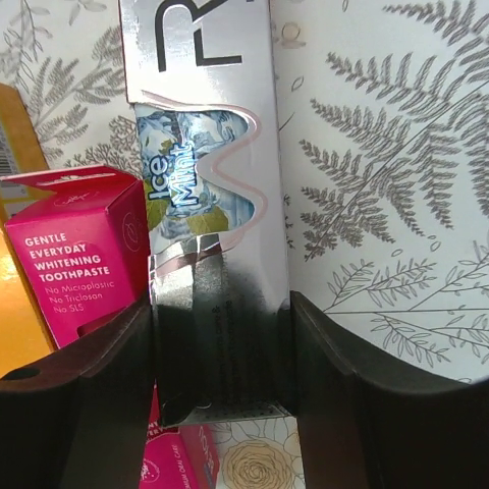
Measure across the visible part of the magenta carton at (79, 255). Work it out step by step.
Actual size ≈ 6.3 cm
Edges: (69, 170), (88, 324)
Size in pixels = sqrt((88 - 69)^2 + (324 - 170)^2) = 155 px
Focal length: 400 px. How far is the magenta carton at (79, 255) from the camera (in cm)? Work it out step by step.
Distance = focal length * actual size / size in pixels = 400 * 6.3 / 155 = 16.3 cm
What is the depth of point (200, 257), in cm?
12.6
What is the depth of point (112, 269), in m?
0.150
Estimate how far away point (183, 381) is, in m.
0.126
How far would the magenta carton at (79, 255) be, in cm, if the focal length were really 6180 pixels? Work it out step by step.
Distance = focal length * actual size / size in pixels = 6180 * 6.3 / 155 = 251.2 cm
